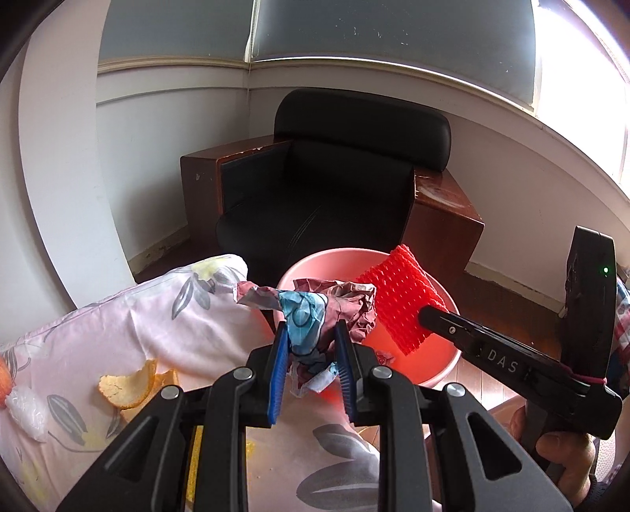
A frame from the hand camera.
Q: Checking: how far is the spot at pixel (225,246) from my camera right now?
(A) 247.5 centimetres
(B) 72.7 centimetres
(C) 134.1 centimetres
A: B
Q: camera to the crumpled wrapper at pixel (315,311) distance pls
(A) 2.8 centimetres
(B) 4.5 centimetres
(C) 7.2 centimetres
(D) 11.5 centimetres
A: D
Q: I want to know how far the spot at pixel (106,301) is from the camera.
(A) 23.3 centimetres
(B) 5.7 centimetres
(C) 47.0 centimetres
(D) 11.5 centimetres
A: A
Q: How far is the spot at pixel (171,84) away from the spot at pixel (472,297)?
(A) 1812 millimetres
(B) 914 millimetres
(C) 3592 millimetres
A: A
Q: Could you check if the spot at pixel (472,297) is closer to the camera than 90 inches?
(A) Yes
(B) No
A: A
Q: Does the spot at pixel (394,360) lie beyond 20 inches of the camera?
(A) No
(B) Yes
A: A
